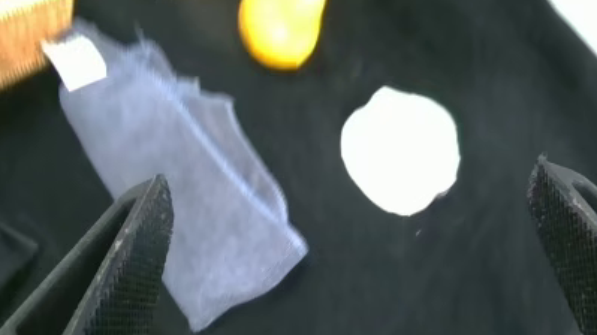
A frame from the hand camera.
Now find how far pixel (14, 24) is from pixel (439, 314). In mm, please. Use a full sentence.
Pixel (14, 24) lies at a distance from pixel (439, 314) of about 350 millimetres.
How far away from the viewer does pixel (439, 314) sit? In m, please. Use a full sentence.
The z-distance from the camera to pixel (439, 314) is 0.378 metres.
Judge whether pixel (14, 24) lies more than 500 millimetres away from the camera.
nope
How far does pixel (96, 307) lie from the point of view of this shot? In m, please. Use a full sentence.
From where the picture was taken, pixel (96, 307) is about 0.078 metres away.
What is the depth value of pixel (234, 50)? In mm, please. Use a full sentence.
The camera sees pixel (234, 50) at a depth of 405 millimetres.
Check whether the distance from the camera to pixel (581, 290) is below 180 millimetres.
yep
